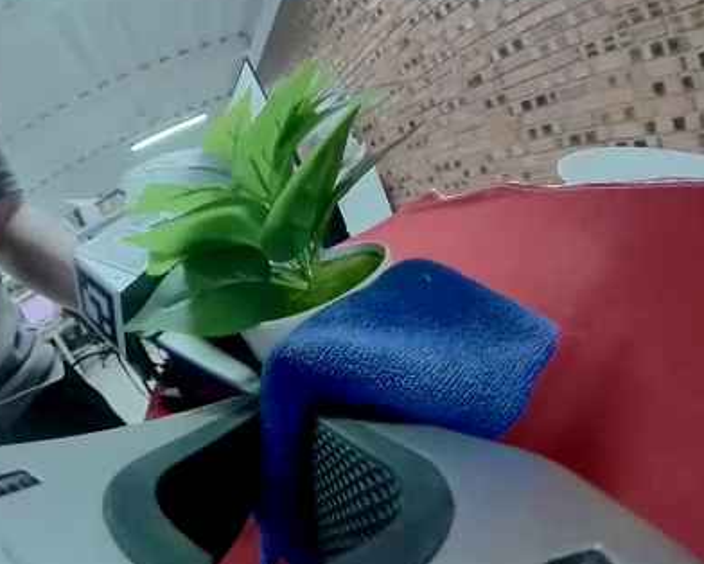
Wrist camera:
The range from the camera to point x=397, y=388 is 10 centimetres.
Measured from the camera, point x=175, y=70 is 259 centimetres away.
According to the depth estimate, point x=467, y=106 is 145 centimetres from the camera.
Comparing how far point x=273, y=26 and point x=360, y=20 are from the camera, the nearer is point x=360, y=20.
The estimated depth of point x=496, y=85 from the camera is 124 centimetres.
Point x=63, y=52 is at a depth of 121 centimetres.
